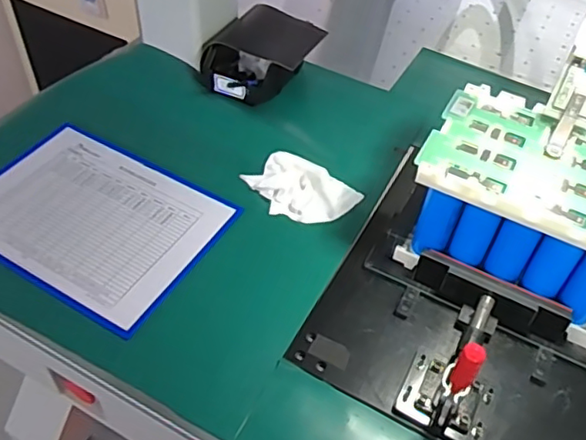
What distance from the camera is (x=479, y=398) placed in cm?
58.9

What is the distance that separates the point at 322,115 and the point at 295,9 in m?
0.661

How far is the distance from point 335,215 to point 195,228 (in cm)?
18.1

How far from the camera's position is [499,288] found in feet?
2.062

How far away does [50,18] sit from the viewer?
146.6 cm

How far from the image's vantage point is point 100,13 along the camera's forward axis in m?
1.266

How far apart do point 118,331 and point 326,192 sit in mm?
311

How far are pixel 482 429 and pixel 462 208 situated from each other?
0.219 metres

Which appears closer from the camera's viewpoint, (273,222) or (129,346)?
(129,346)

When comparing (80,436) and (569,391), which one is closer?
(569,391)

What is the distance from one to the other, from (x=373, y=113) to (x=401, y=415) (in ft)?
1.597

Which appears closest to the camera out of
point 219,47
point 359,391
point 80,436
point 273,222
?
point 359,391

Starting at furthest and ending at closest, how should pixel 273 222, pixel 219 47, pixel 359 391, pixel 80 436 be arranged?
1. pixel 80 436
2. pixel 219 47
3. pixel 273 222
4. pixel 359 391

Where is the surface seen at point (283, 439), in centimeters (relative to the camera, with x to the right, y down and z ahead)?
(-0.8, 21.1, 57.5)

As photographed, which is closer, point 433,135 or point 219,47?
point 433,135

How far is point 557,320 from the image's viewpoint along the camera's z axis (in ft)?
2.043

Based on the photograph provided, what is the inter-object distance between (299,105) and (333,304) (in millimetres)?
377

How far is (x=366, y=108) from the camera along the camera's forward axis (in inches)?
36.32

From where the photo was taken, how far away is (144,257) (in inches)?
27.50

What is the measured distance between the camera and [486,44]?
115.1 centimetres

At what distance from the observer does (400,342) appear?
636 mm

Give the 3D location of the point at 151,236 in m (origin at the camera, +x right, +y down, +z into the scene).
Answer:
(-0.173, 0.020, 0.719)

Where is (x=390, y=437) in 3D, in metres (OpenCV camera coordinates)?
(0.095, 0.211, 0.578)
